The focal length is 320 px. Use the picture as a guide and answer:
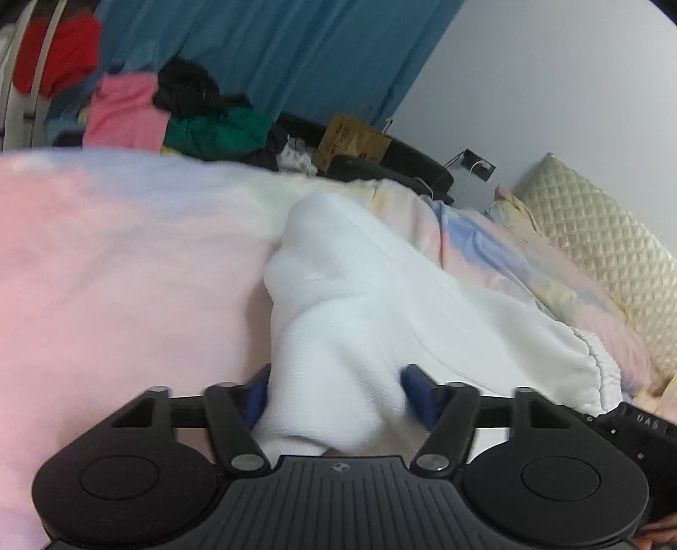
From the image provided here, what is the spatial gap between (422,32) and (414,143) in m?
0.728

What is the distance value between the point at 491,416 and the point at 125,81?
44.83 inches

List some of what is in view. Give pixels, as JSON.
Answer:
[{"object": "white ribbed garment", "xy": [360, 305]}, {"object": "pastel-quilted bed", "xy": [127, 262]}]

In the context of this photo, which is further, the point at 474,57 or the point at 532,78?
the point at 474,57

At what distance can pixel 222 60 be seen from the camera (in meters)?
0.995

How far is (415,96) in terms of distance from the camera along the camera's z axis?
60.60 inches

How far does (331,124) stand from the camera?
130.9 centimetres

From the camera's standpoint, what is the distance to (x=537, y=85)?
3.386 ft

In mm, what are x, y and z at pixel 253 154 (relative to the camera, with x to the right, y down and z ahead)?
(-248, -400, 820)

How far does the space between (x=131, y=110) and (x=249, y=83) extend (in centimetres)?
67.5

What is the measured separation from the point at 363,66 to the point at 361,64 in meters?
0.021

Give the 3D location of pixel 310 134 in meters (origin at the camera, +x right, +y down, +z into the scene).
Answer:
(-0.142, -0.780, 1.398)

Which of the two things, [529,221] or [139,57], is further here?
[529,221]

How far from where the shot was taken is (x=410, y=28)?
1257 millimetres

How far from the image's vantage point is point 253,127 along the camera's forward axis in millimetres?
790

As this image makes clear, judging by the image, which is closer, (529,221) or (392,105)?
(529,221)

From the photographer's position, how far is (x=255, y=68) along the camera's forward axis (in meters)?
1.098

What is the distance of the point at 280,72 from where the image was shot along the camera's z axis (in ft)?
3.833
